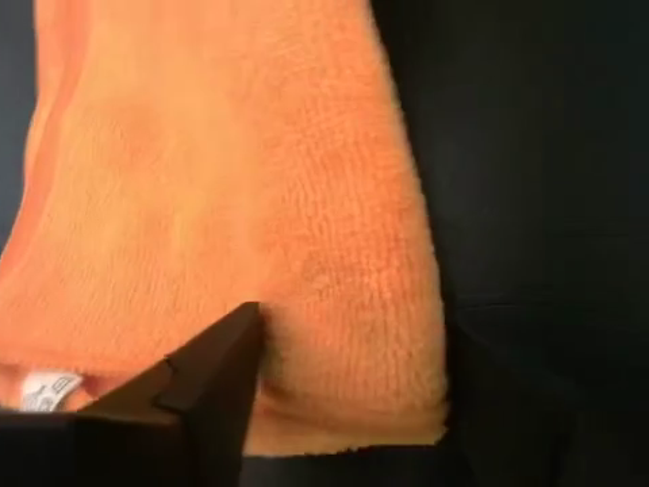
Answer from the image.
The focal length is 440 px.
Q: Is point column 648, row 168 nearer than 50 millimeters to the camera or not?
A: no
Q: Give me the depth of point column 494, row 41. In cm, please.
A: It's about 13 centimeters away.
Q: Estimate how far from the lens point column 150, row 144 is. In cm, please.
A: Around 14 centimeters.
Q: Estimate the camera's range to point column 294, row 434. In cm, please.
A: Roughly 10 centimeters.
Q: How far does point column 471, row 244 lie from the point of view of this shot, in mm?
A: Depth: 116 millimeters.
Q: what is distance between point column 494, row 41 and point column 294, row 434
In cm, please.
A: The distance is about 12 centimeters.
